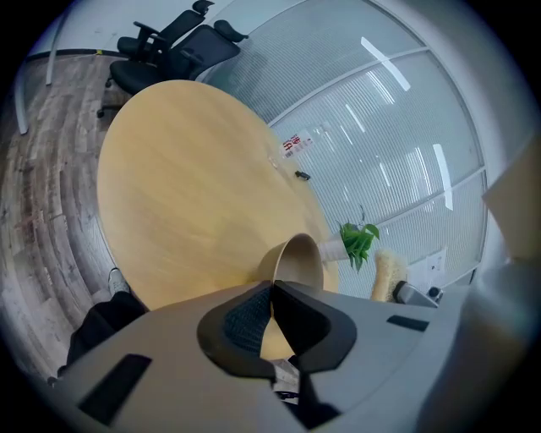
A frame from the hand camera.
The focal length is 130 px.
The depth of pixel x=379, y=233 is 838 mm.
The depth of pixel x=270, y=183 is 359 mm.
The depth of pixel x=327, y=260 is 426 mm.
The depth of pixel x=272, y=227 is 277 mm.
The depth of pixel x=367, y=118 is 643 mm.
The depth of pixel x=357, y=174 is 801 mm.
